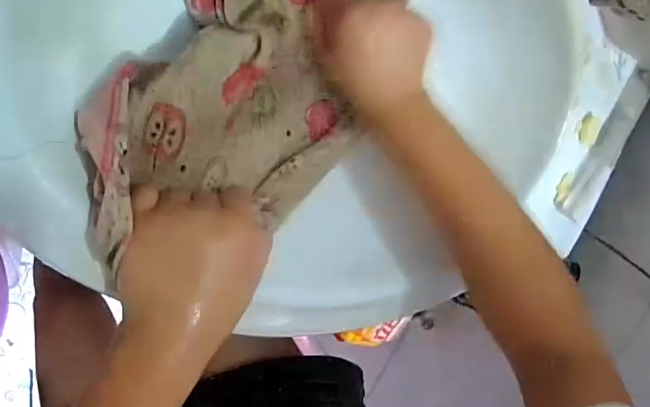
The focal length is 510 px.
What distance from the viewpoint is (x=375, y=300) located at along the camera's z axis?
0.386 meters

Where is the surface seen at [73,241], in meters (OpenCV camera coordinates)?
(-0.137, 0.021, 0.255)

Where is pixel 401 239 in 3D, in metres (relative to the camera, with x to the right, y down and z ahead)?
(0.058, 0.027, 0.379)

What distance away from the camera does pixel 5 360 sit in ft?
3.519

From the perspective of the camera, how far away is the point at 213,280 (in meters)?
0.270

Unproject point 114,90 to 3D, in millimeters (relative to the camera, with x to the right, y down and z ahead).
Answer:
(-115, -63, 259)

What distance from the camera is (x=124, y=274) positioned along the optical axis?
0.247 meters

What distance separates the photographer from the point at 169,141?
0.944 ft

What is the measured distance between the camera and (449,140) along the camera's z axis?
1.074 feet

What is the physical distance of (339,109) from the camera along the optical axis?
0.381 m

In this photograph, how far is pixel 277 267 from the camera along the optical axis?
1.256 ft

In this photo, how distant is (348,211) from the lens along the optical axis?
0.382 meters
